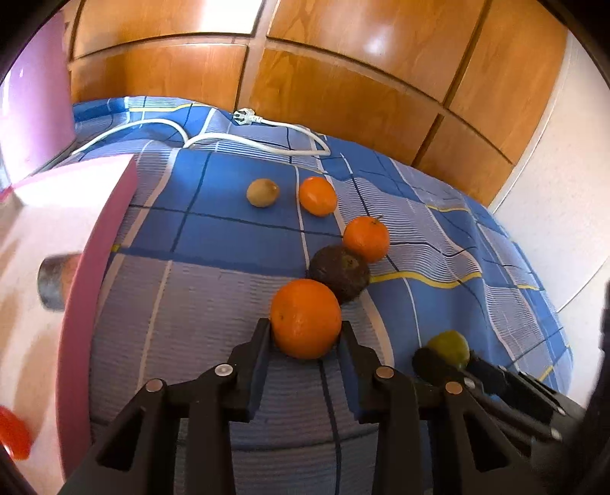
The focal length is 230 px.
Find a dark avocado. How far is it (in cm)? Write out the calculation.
Location: (337, 267)
Edges: (317, 251), (362, 290)
Size in the image = √((362 - 317)² + (290 - 251)²) = 60 px
True size ≈ 3.9 cm
Distance = focal length × true size / size in the image = 230 × 3.9 / 60 = 14.9 cm
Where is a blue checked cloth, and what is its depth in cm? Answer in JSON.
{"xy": [198, 265], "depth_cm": 13.8}
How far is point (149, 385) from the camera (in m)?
0.06
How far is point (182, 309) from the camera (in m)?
0.12
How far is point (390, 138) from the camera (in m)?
0.40
